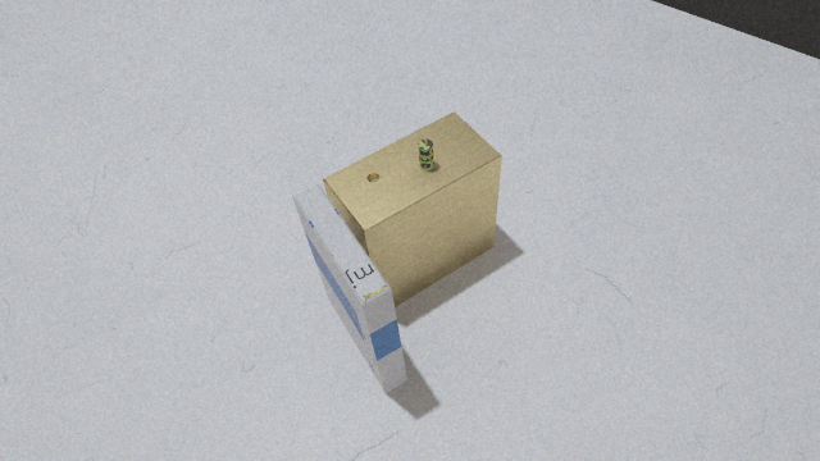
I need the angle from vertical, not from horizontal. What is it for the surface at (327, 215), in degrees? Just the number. 89
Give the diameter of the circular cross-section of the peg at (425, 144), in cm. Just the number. 0.6
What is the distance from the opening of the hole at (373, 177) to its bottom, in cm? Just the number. 0.3
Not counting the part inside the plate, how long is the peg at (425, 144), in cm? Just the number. 1.2
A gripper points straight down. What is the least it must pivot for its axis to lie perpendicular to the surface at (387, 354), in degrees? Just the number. 90
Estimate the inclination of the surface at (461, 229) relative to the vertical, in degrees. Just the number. 0
